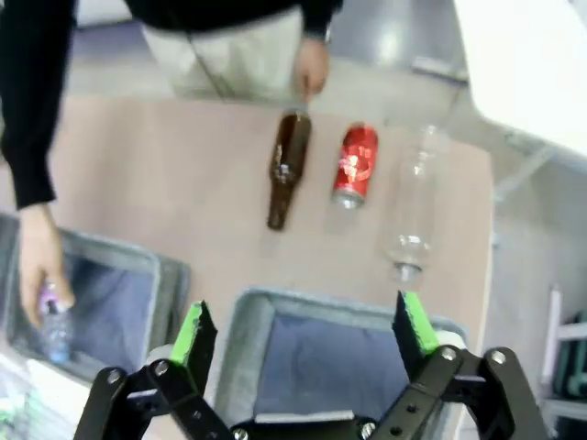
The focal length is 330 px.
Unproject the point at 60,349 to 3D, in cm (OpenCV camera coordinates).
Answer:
(-38.1, 20.0, 44.3)

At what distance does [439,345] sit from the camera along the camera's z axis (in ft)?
0.320

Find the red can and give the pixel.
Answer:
(355, 165)

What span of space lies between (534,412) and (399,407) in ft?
0.125

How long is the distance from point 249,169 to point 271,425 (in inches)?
20.11

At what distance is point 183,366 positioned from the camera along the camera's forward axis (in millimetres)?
97

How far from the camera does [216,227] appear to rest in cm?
53.5

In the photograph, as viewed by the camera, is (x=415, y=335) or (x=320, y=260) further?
(x=320, y=260)

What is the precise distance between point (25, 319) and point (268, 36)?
666 millimetres

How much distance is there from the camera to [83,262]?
0.493 metres

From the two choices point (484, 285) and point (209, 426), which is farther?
point (484, 285)

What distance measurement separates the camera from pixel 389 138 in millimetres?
520

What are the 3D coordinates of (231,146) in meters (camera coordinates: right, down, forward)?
(-0.102, -0.151, 0.582)

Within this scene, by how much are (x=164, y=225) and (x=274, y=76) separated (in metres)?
0.361

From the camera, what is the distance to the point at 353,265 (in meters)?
0.469

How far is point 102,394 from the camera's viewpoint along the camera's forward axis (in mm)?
78

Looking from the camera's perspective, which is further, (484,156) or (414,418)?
(484,156)

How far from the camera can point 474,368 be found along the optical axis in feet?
0.285
